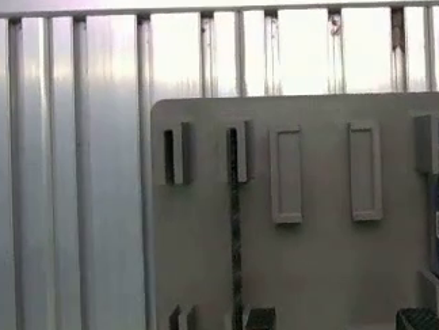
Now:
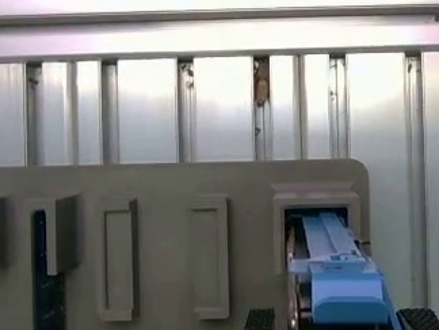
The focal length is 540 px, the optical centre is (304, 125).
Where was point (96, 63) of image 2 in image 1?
[260, 13]
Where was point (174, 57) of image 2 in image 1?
[325, 8]
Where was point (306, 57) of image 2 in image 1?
[434, 8]
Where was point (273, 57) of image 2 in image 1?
[406, 8]
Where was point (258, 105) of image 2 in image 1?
[393, 48]
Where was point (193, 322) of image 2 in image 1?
[348, 224]
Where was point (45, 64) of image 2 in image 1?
[216, 14]
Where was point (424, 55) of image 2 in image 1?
out of view
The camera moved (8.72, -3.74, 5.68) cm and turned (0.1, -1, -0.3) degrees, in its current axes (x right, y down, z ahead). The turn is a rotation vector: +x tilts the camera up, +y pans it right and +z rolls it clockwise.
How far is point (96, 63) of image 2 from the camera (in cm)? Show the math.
Match in image 1: (260, 13)
Lens distortion: small
Without the rotation = (260, 13) rotated by (-0.1, 1, 0.3) degrees = (270, 14)
Disparity in x = 270 - 96 = 174 px
Pixels from centre = 270 - 304 = -34 px
Depth = (focal length * move right - pixels from centre * move ahead) / disparity = (540 * 8.72 - (-34) * 5.68) / 174 = (4708.8 - (-193.12)) / 174 = 4901.92 / 174 = 28.2 cm
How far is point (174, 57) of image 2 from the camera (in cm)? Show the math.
Match in image 1: (325, 8)
Lens distortion: small
Without the rotation = (325, 8) rotated by (-0.1, 1, 0.3) degrees = (335, 9)
Disparity in x = 335 - 174 = 161 px
Pixels from centre = 335 - 304 = 31 px
Depth = (focal length * move right - pixels from centre * move ahead) / disparity = (540 * 8.72 - 31 * 5.68) / 161 = (4708.8 - 176.08) / 161 = 4532.72 / 161 = 28.2 cm
